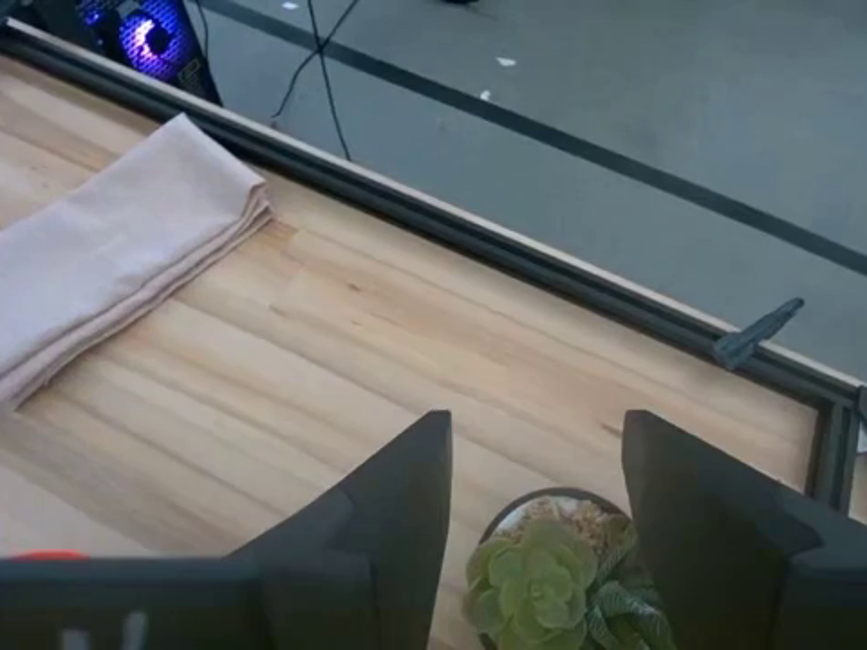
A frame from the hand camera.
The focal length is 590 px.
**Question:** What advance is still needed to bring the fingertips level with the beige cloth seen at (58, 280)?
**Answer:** That'd be 28.9 cm.

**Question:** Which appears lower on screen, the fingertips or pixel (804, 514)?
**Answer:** In the 2D image, pixel (804, 514) appears lower than the fingertips.

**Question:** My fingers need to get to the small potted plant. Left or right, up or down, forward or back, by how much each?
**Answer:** Go 2.3 cm right, 16.0 cm down and 12.2 cm forward.

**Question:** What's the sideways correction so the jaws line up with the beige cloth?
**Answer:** That's 30.9 cm left.

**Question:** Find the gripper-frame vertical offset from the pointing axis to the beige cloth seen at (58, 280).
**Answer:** The up/down move of the end effector in its own frame that lines it up with the beige cloth seen at (58, 280) is 5.4 cm down.

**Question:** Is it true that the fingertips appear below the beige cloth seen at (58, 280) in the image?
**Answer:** Yes.

